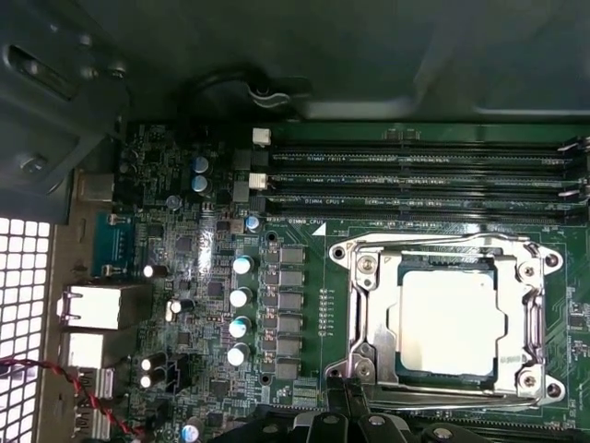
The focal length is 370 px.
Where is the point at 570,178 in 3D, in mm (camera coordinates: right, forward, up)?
(119, 157, 20)

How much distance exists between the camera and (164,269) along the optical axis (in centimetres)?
17.8

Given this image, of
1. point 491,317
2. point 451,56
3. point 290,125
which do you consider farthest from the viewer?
point 290,125

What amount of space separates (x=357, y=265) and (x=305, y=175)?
0.158 ft

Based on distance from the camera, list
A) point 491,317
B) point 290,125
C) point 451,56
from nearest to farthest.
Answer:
1. point 451,56
2. point 491,317
3. point 290,125

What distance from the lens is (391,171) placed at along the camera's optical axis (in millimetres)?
171

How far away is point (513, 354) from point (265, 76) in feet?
0.506

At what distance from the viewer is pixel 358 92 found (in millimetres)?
155

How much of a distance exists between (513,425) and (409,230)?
0.309 feet

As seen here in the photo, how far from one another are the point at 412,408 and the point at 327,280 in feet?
0.218

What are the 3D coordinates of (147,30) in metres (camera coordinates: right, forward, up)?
(-0.047, 0.116, 0.062)

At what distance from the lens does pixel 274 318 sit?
17.2cm

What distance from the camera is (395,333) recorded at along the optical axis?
6.27 inches

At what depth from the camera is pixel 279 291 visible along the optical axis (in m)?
0.171

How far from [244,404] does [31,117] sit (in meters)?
0.142

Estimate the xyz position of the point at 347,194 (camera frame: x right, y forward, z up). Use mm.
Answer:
(24, 172, 14)

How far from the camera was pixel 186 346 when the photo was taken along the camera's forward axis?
0.575ft

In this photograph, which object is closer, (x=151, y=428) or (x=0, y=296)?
(x=0, y=296)

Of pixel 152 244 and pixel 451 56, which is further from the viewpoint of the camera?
pixel 152 244

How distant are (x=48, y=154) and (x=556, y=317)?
0.689ft

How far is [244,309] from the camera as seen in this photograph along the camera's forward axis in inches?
6.83

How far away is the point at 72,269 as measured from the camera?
0.159m
